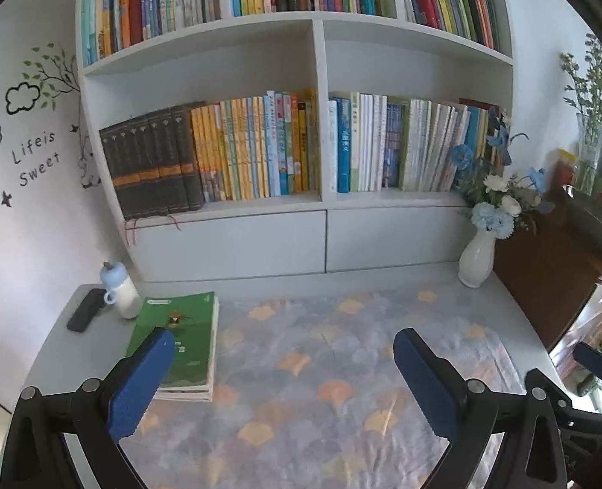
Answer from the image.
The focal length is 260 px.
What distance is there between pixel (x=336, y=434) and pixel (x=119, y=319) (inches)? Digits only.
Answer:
21.7
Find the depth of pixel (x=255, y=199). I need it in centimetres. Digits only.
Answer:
58.2
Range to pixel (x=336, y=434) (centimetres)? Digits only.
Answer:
31.8
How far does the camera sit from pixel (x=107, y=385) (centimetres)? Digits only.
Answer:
5.8
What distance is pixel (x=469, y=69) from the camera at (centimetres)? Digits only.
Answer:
54.5
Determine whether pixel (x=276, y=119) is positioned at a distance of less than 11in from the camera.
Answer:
no
